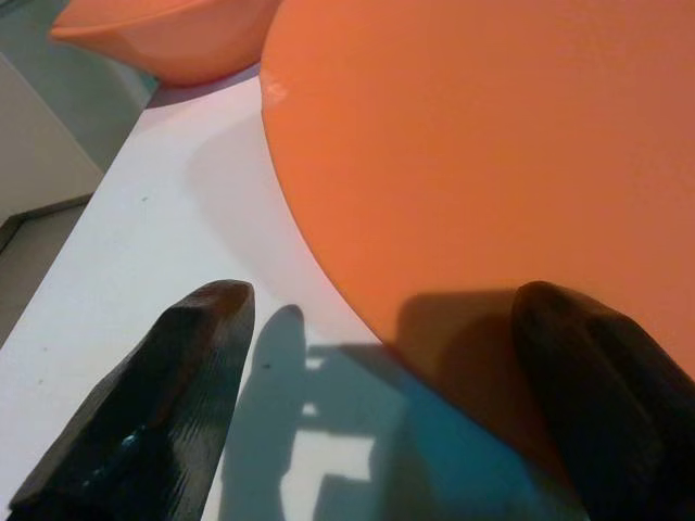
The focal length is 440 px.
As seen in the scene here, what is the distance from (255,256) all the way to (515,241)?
3.24 inches

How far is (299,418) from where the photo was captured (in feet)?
0.355

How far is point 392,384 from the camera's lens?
0.107m

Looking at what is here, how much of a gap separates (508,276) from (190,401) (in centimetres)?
7.6

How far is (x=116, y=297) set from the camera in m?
0.156

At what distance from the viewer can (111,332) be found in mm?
145

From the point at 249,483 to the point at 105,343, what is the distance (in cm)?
7.4

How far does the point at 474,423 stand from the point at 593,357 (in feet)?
0.112

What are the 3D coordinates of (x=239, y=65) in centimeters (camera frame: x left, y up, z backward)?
(7.6, 13.1, -29.2)

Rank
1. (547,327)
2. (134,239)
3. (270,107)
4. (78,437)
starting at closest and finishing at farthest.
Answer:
(78,437) < (547,327) < (270,107) < (134,239)

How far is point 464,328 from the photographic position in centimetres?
10.0

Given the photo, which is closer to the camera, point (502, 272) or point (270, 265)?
point (502, 272)

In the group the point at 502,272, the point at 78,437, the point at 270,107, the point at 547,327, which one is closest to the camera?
the point at 78,437

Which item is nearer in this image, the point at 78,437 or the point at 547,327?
the point at 78,437

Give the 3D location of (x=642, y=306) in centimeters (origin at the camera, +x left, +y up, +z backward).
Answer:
(-6.3, -1.0, -9.5)

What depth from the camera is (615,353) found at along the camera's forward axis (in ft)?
0.220

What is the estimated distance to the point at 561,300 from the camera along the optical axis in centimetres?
8.3

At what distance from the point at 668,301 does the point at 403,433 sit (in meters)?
0.065

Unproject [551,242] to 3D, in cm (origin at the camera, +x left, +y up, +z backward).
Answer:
(-4.9, 0.4, -10.8)

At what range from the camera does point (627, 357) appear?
2.59 inches

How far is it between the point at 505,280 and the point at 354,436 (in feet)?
0.169

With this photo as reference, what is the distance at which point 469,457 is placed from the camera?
0.091m

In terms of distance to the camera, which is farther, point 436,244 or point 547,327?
point 436,244
